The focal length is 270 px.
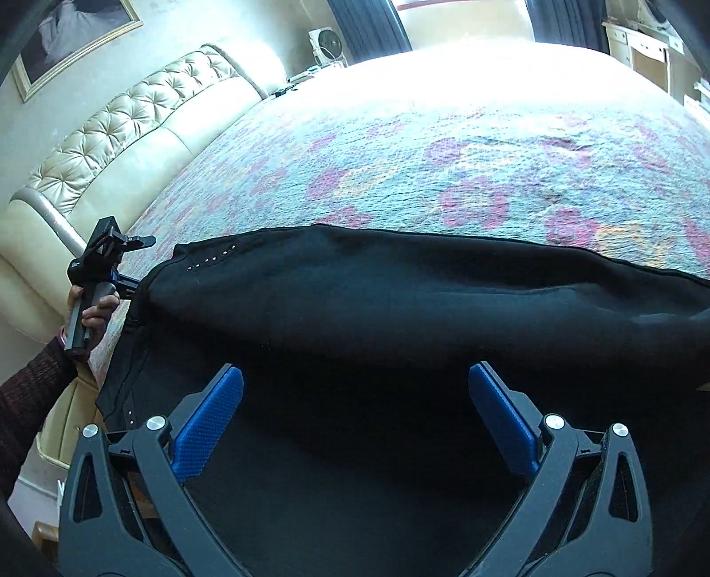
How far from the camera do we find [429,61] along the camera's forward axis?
2.230 ft

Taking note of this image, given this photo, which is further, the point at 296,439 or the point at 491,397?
the point at 296,439

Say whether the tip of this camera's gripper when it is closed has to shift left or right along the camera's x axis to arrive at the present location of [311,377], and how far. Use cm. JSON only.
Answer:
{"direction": "left", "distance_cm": 3.0}

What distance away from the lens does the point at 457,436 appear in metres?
0.127

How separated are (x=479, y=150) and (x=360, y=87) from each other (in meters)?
0.597

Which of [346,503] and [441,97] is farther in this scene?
[441,97]

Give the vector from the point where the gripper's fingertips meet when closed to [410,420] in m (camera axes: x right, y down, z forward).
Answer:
(0.031, 0.042, 0.014)

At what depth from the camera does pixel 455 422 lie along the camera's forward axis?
5.22 inches

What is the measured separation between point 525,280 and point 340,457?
6.48 inches

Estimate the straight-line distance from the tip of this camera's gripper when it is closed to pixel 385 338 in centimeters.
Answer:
2.5

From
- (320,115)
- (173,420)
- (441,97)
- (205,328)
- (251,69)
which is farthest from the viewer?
(251,69)

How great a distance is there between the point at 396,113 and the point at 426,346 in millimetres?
447

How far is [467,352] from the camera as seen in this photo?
125 millimetres

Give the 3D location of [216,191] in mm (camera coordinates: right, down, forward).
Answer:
(-313, -216, 537)

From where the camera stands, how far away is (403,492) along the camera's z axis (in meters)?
0.119

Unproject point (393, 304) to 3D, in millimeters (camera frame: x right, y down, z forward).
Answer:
(23, 11, 160)

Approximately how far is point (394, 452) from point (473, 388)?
0.224 ft

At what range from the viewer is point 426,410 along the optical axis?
0.142 m

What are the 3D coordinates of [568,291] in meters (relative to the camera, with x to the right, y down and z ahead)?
(0.121, 0.003, 0.120)

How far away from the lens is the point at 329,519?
12.1 centimetres

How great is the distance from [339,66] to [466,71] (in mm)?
1663

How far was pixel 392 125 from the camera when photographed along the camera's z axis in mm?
387

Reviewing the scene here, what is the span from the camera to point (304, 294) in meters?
0.192

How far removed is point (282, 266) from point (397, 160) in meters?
0.196

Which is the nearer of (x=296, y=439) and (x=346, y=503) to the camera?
(x=346, y=503)

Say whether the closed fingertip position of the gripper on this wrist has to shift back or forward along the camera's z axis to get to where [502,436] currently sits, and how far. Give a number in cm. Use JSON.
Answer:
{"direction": "back", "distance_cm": 5.5}

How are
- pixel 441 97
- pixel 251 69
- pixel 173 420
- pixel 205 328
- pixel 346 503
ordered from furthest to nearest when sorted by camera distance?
pixel 251 69 → pixel 441 97 → pixel 205 328 → pixel 346 503 → pixel 173 420
